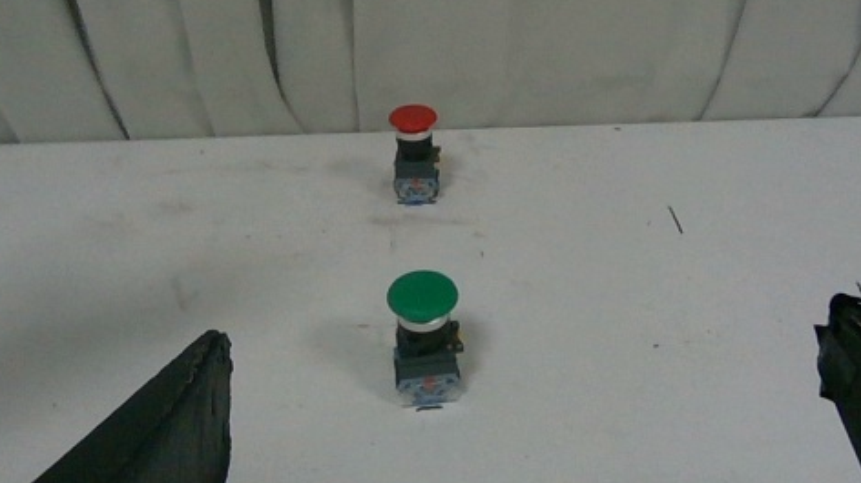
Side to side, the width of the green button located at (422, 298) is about 0.035 m.
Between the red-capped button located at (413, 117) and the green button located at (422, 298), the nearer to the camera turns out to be the green button.
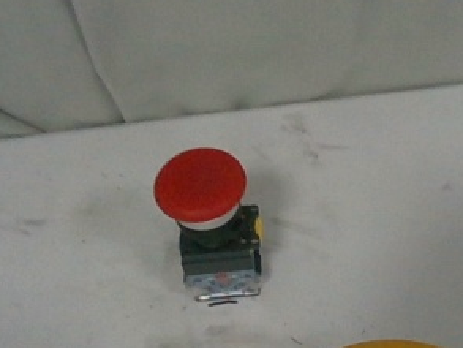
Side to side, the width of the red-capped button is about 0.037 m.
